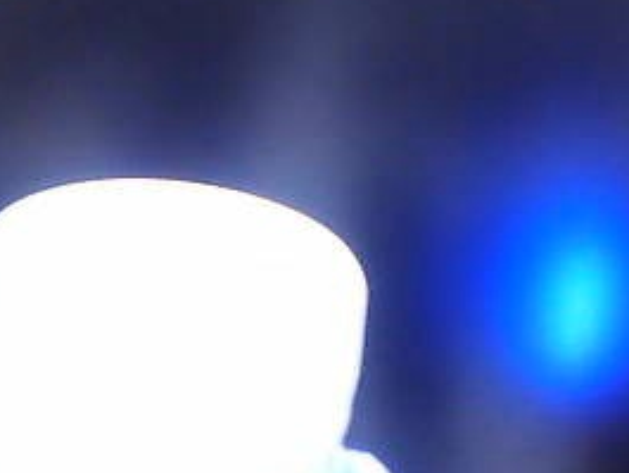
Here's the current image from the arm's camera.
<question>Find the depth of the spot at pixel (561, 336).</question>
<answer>17.9 in</answer>
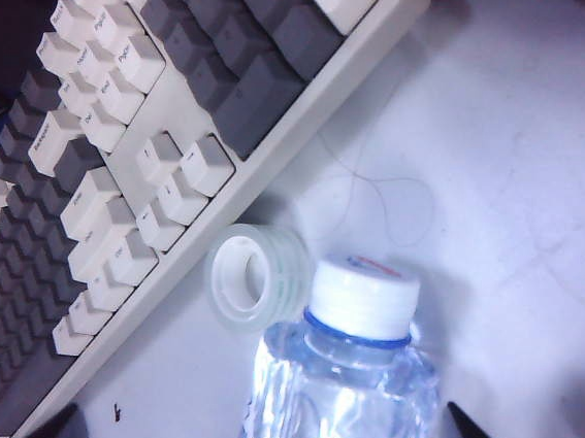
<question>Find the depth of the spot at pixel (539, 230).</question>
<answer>5.4 in</answer>
